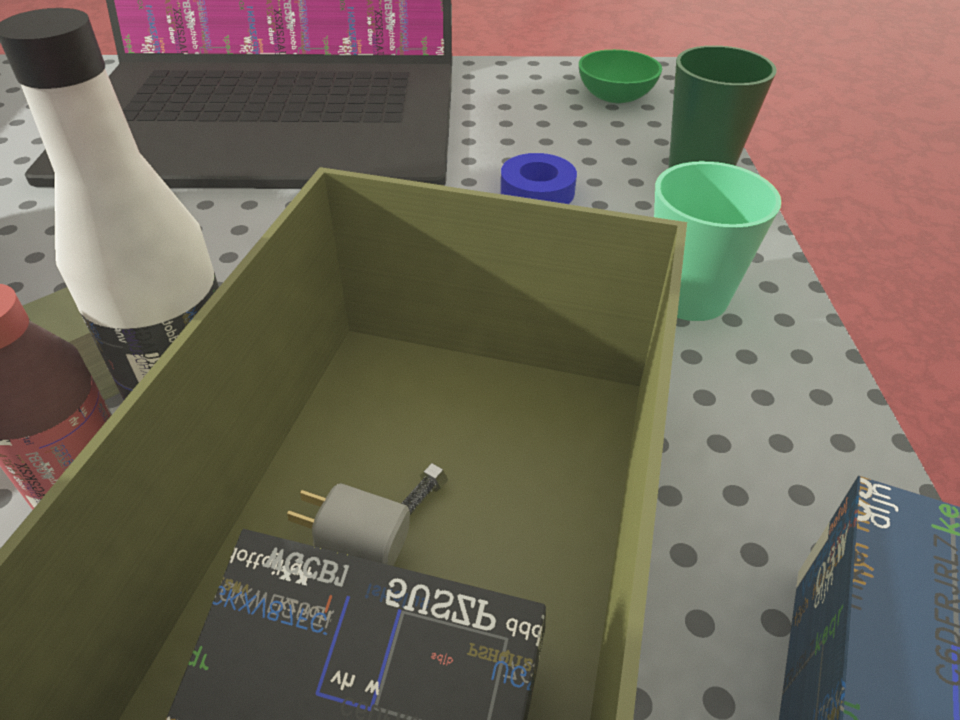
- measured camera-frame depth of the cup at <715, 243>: 44 cm
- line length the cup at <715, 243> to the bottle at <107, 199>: 33 cm
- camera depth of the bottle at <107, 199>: 28 cm
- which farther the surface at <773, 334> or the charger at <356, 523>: the surface at <773, 334>
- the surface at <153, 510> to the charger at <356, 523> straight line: 9 cm
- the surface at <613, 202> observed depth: 60 cm
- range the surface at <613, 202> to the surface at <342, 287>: 26 cm
